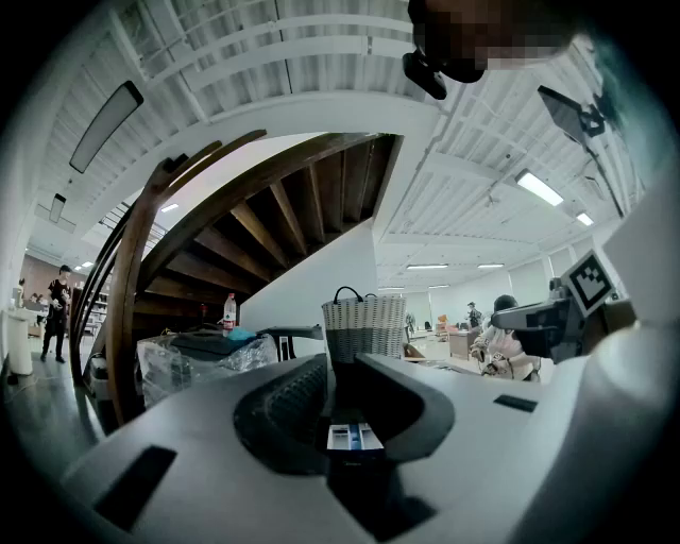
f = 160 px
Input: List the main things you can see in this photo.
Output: There is a staircase, a woven basket with handles, a bottle, some clear plastic wrapping, a small box between the gripper's jaws, ceiling lights and a few people.
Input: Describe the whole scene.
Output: A wide fisheye view shows a large indoor room with a white ribbed ceiling and a dark wooden staircase. A gripper with dark jaws is in the foreground with a small box between them, and a white and grey woven basket stands just beyond. A few people are in the background, and a black-and-white square marker is on the right.
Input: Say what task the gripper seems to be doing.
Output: Picking up or holding a small box.
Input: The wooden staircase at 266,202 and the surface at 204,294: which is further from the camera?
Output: surface at 204,294
